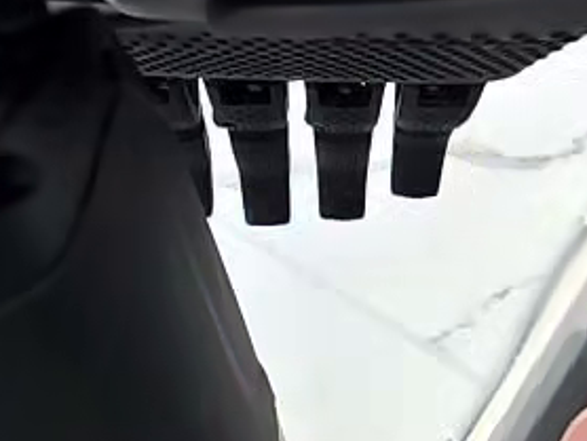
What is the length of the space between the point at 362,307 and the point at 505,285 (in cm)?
13.1

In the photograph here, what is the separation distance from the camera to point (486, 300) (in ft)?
1.85

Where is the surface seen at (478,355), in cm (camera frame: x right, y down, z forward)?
(16.5, 11.9, 57.3)

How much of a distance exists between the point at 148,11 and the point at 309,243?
1.792ft

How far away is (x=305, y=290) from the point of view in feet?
2.01

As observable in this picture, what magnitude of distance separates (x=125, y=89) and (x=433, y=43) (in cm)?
3.7

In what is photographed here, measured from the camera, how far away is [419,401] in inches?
23.40

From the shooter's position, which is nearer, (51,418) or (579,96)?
(51,418)

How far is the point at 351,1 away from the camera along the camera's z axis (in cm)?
5.8

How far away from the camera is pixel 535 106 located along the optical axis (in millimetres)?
526

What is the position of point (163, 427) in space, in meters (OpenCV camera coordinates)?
(-0.013, 0.020, 0.067)

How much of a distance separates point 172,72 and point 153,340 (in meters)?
0.04

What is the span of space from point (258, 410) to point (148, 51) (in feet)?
0.15

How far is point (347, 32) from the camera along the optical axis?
6.4 cm

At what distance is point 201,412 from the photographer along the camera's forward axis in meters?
0.07

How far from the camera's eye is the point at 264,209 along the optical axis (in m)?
0.18

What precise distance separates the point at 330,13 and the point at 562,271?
0.53 meters

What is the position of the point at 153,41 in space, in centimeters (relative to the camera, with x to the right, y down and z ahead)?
(-1.6, -2.1, 7.2)

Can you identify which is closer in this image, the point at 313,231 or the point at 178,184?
the point at 178,184

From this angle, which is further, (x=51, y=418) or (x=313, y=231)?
(x=313, y=231)

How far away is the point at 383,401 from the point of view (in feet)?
1.98
